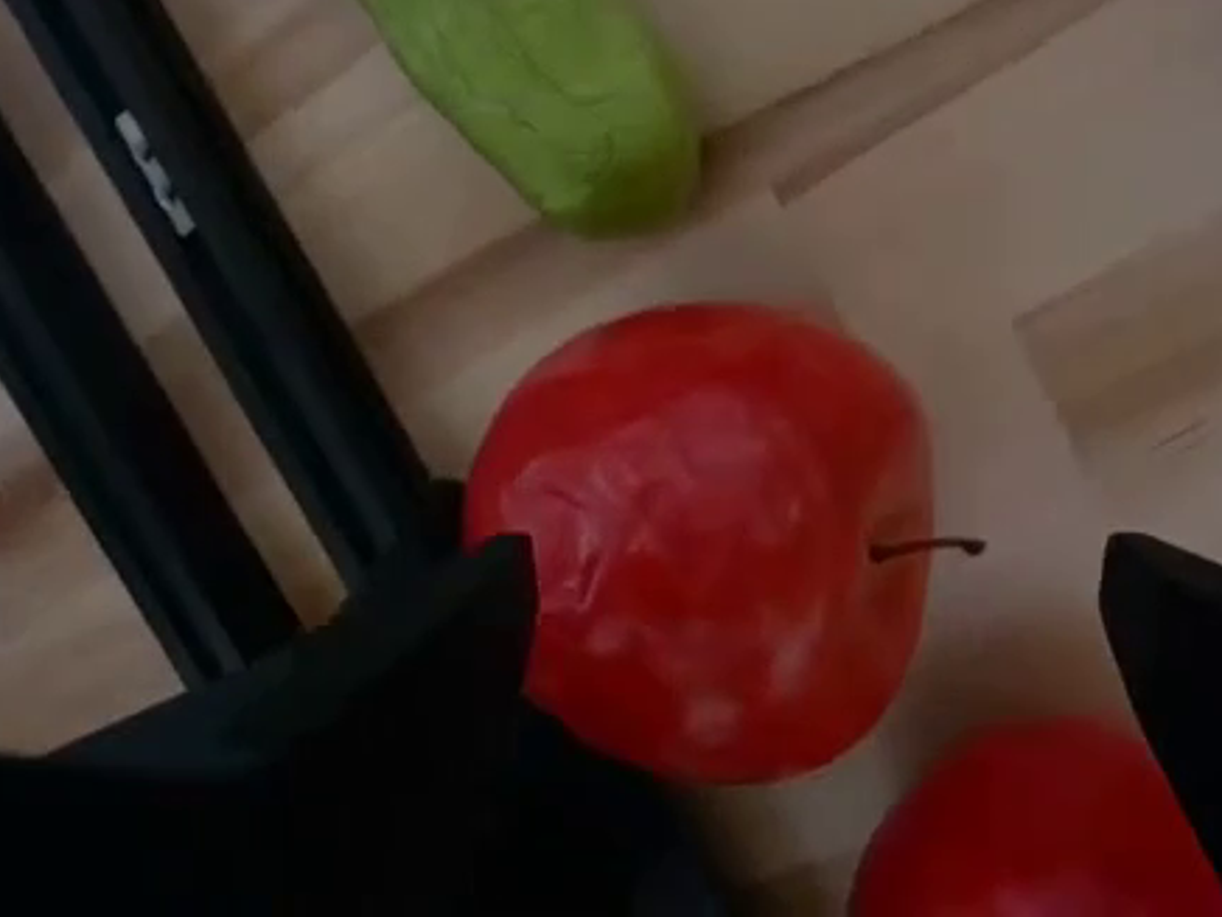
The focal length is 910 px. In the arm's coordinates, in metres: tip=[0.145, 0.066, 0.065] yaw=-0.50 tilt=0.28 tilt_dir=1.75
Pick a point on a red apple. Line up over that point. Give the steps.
Red apple: pixel (699, 567)
Where the gripper would land: (846, 536)
Gap right in the picture: about -0.020 m
Gap up in the picture: about -0.003 m
Picture right, in the arm's axes = (cos(yaw), sin(yaw)) = (cos(-0.50), sin(-0.50)) = (0.878, -0.479)
Picture up, in the arm's axes = (-sin(yaw), cos(yaw)) = (0.479, 0.878)
Move = gap right * picture right + gap up * picture up = -0.020 * (0.878, -0.479) + (-0.003) * (0.479, 0.878) = (-0.019, 0.007) m
Goal = tip + move = (0.145, 0.066) + (-0.019, 0.007) = (0.126, 0.073) m
Distance to move = sqrt((-0.019)^2 + 0.007^2) = 0.02025 m
Lined up before moving (within 0.02 m)? 0.02025 >= 0.02, so no
